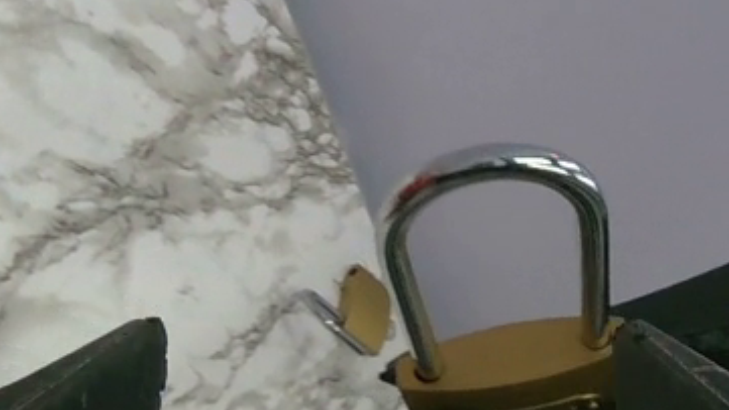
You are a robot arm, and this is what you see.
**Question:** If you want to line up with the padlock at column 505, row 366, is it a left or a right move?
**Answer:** right

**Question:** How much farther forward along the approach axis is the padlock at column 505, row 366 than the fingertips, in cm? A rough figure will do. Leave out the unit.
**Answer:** 2

